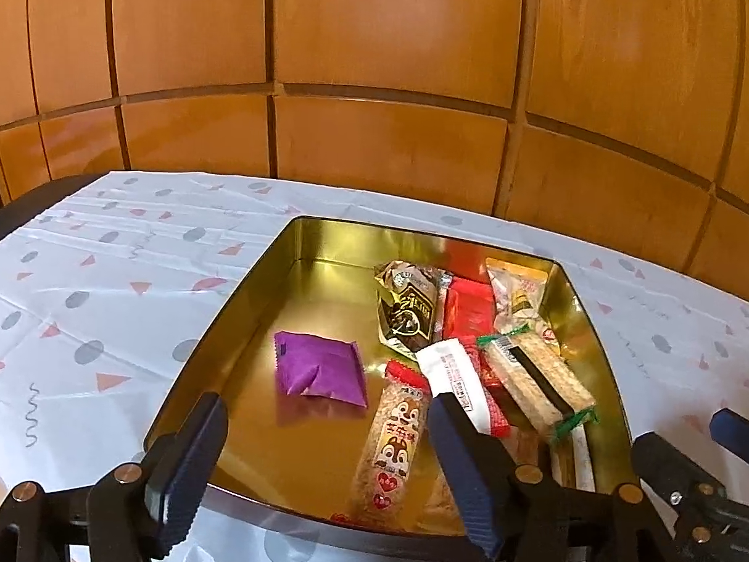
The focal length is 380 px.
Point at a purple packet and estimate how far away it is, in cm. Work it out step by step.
Location: (321, 373)
Edges: (276, 361), (364, 376)
Size in the image = √((364 - 276)² + (376 - 361)²) = 89 px
Physical size ≈ 5.9 cm
Distance from the camera = focal length × physical size / size in the image = 380 × 5.9 / 89 = 25.2 cm
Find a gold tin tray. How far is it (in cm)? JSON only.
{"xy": [225, 309], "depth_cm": 25.5}
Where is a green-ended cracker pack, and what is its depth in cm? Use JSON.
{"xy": [537, 383], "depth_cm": 22.1}
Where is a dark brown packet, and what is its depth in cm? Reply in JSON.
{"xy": [407, 309], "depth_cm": 29.3}
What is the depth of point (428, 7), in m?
0.399
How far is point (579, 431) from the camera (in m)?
0.215
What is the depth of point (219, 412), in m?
0.100
